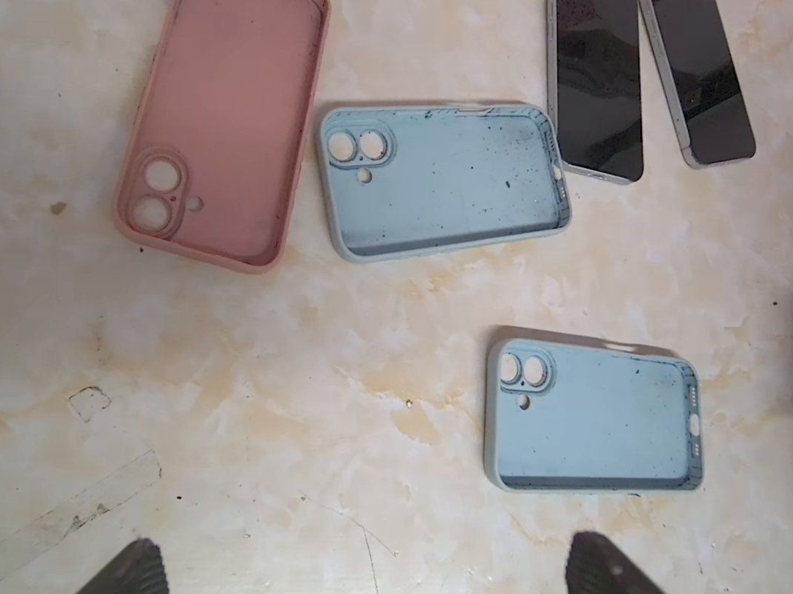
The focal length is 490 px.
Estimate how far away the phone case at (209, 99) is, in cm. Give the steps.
True size ≈ 7.5 cm
Edges: (148, 82), (305, 126)
Apparent size = √((305 - 148)² + (126 - 82)²) = 163 px
Depth = focal length · true size / apparent size = 490 · 7.5 / 163 = 22.5 cm
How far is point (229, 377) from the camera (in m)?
0.221
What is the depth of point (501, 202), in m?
0.286
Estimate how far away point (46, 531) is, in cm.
18.9
